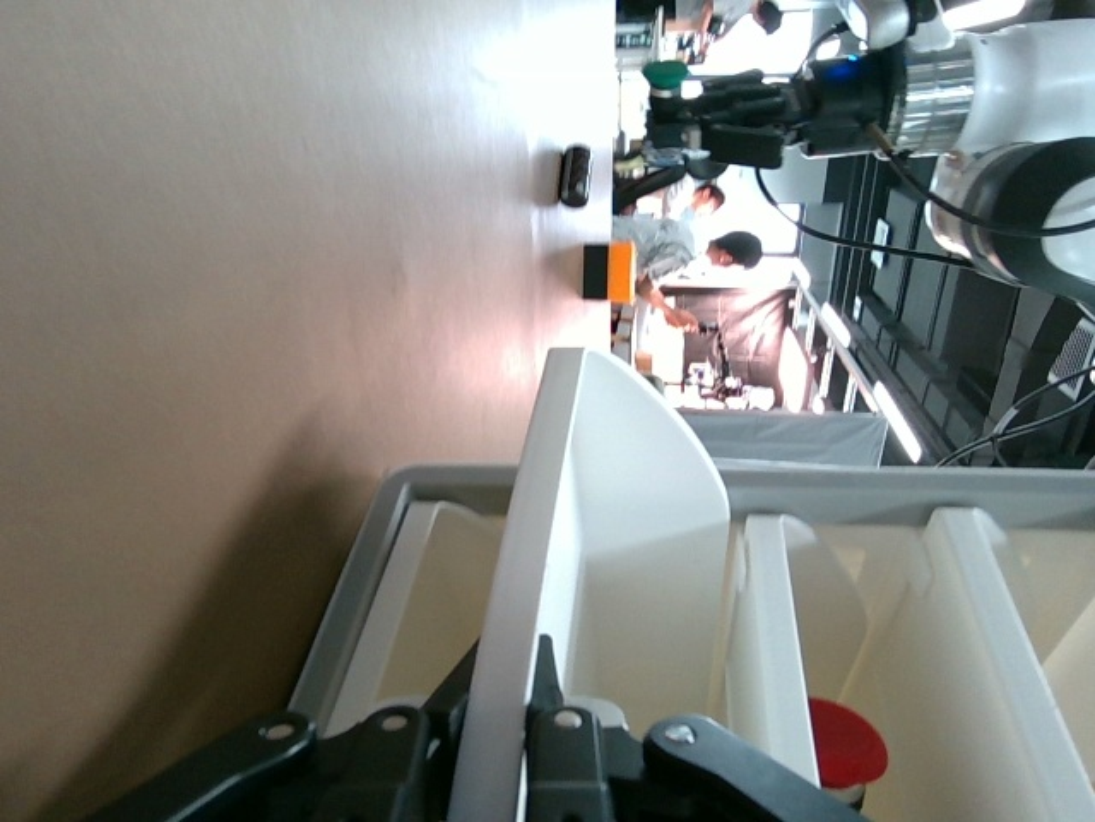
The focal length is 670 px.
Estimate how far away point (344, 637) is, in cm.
22.2
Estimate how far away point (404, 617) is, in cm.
23.4
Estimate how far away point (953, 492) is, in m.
0.244
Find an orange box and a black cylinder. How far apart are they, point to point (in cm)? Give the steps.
Orange box: at (597, 271), depth ≈ 86.5 cm
Black cylinder: at (575, 175), depth ≈ 70.9 cm
Difference across the image ≈ 7.7 cm
Depth difference = 86.5 − 70.9 = 15.6 cm
Distance = √(difference across the image² + depth difference²) = √(7.7² + 15.6²) = 17.4 cm
